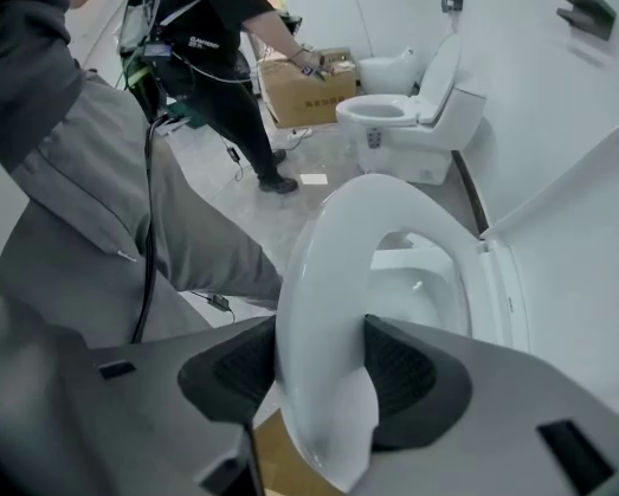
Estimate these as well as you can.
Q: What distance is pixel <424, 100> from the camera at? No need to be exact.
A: 65 cm
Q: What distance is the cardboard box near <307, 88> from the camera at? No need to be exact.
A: 121 cm
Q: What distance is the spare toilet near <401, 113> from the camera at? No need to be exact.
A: 71 cm
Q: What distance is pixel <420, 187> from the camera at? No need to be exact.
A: 97 cm
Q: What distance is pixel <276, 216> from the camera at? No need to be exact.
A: 113 cm
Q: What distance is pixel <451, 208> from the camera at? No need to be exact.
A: 86 cm
